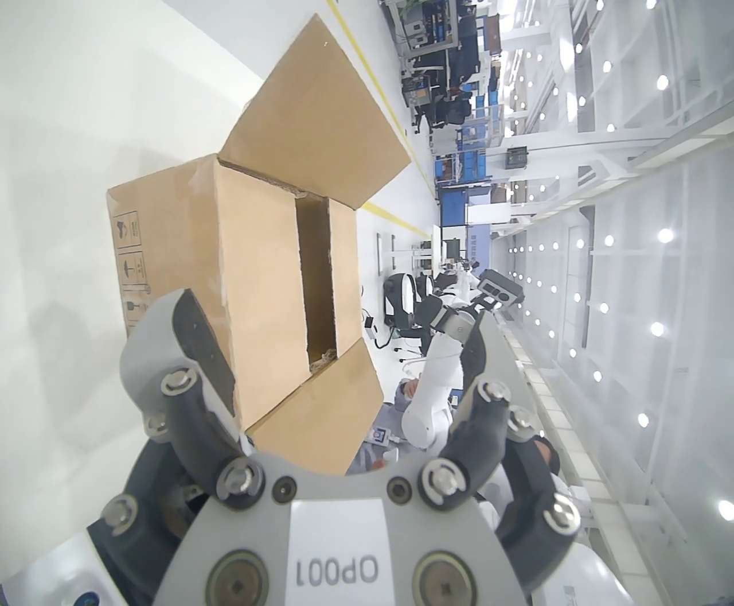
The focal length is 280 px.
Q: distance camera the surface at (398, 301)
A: It's 324.7 cm away.
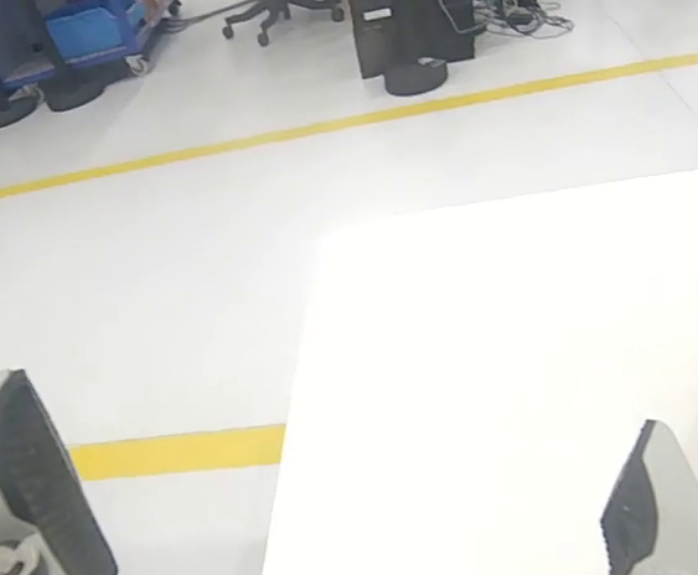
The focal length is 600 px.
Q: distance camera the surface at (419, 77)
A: It's 240.1 cm away.
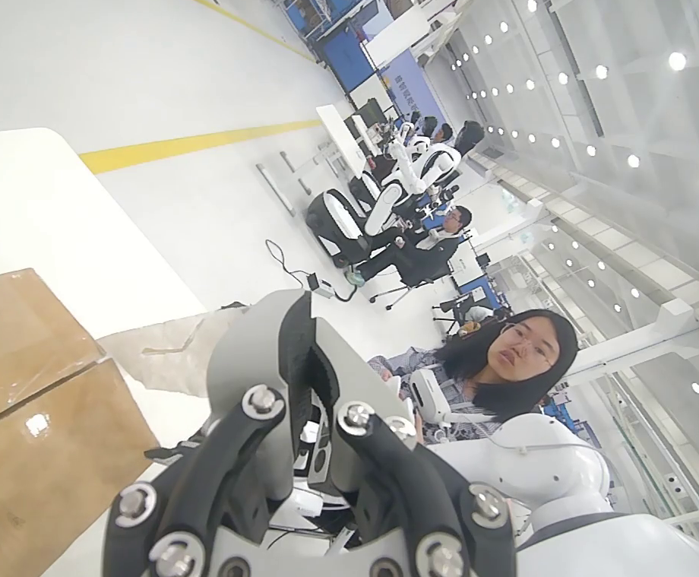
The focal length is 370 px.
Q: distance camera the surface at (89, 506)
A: It's 27.6 cm away.
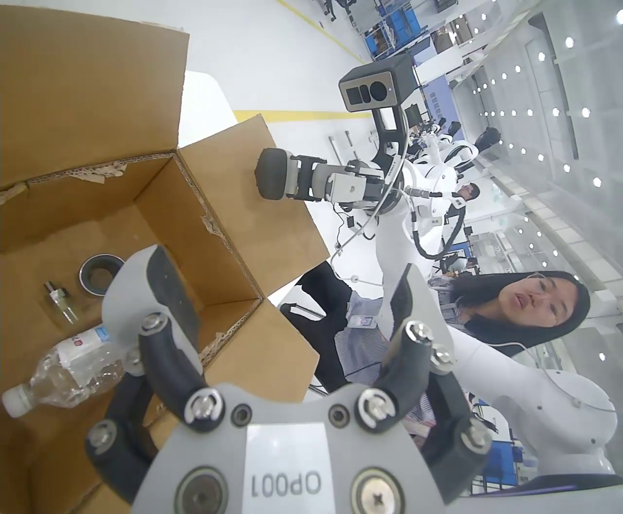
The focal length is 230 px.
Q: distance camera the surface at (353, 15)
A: It's 497.3 cm away.
